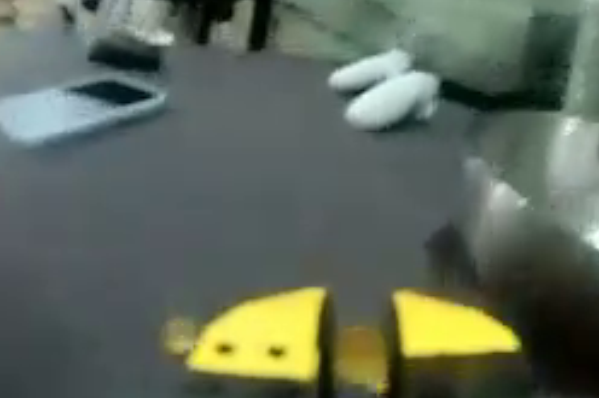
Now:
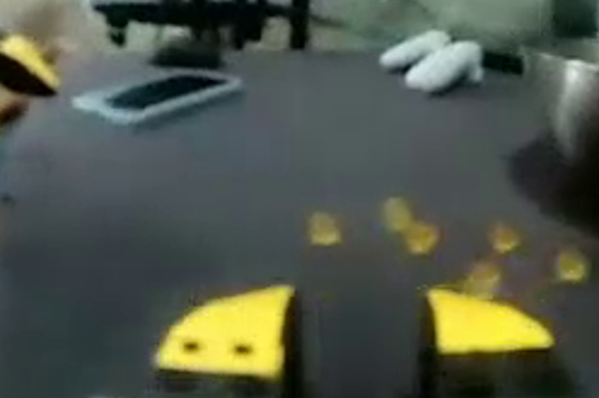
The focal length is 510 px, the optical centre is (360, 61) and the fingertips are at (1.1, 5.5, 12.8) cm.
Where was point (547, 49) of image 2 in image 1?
[484, 136]
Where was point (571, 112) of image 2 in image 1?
[488, 245]
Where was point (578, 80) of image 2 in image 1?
[500, 211]
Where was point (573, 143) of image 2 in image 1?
[488, 276]
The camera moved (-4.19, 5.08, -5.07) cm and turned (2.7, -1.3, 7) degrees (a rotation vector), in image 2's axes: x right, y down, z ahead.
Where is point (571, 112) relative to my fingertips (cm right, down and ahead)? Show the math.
Same point in image 1: (488, 245)
Lens distortion: large, but it has little effect on this depth
With the camera's turn undone = (488, 245) rotated by (-2.7, 1.3, -7) degrees = (526, 256)
Disparity in y = 256 - 112 = 144 px
Pixels from centre = 256 - 61 = 195 px
Depth = (focal length * move down - pixels from centre * move ahead) / disparity = (510 * 5.08 - 195 * (-5.07)) / 144 = (2590.8 - (-988.65)) / 144 = 3579.45 / 144 = 24.9 cm
Right of the camera ≈ 11.0 cm
Down from the camera ≈ 2.6 cm
From the fingertips = (right, down, depth) - fingertips = (11.0, 2.6, 24.9) - (1.1, 5.5, 12.8) = (9.9, -2.9, 12.1) cm
Between the fingers? no
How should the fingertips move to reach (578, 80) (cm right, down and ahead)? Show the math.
Same point in image 1: (500, 211)
Lens distortion: large, but it has little effect on this depth
With the camera's turn undone = (500, 211) rotated by (-2.7, 1.3, -7) degrees = (534, 219)
Disparity in y = 219 - 80 = 139 px
Pixels from centre = 219 - 61 = 158 px
Depth = (focal length * move down - pixels from centre * move ahead) / disparity = (510 * 5.08 - 158 * (-5.07)) / 139 = (2590.8 - (-801.06)) / 139 = 3391.86 / 139 = 24.4 cm
Right of the camera ≈ 11.1 cm
Down from the camera ≈ 1.0 cm
From the fingertips = (right, down, depth) - fingertips = (11.1, 1.0, 24.4) - (1.1, 5.5, 12.8) = (10.0, -4.5, 11.6) cm
Between the fingers? no
